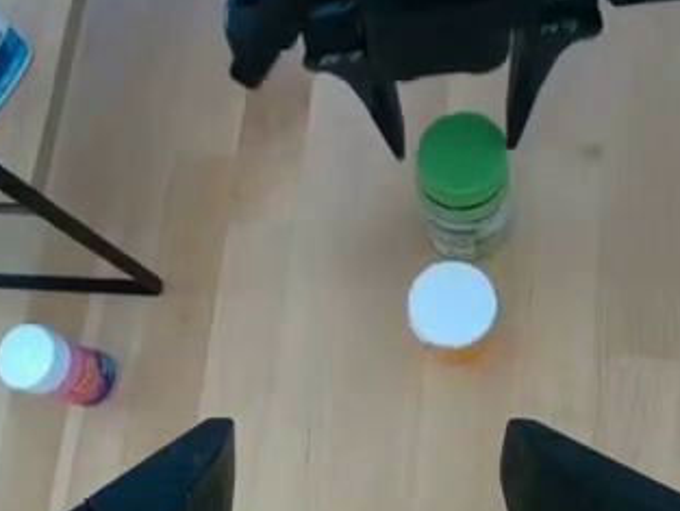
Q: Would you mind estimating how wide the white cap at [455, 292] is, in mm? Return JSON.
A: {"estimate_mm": 44}
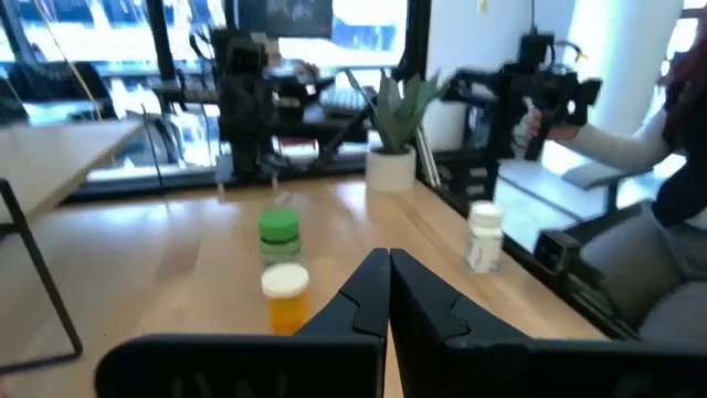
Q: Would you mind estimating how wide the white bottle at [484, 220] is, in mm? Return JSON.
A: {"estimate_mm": 42}
